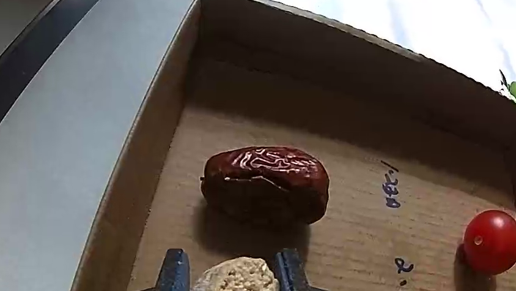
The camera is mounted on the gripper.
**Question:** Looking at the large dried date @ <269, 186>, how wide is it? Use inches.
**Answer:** 1.1 inches

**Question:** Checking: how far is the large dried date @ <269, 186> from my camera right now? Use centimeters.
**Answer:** 12.4 centimeters

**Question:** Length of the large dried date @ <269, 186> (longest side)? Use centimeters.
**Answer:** 4.4 centimeters

